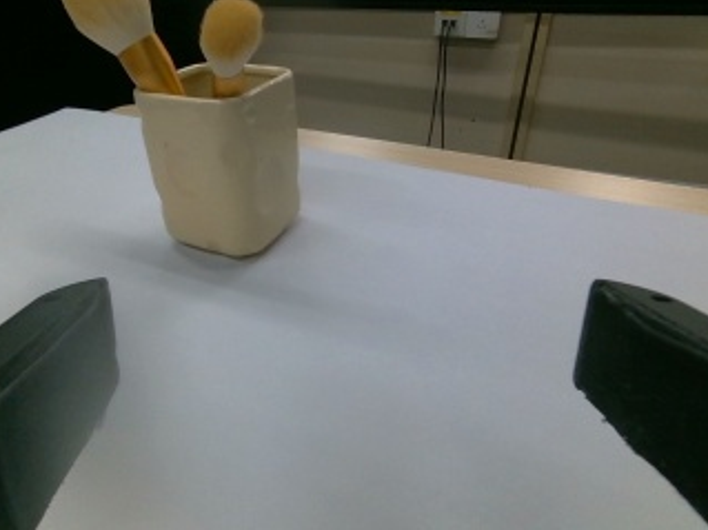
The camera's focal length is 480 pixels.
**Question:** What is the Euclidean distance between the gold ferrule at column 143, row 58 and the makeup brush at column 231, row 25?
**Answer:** Close to 7.2 centimeters.

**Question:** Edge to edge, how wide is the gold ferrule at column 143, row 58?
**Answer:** Maybe 2.5 centimeters.

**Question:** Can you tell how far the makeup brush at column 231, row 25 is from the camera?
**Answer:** Its depth is about 23.2 centimeters.

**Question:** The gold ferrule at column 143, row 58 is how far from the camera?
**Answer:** Depth: 27.6 centimeters.

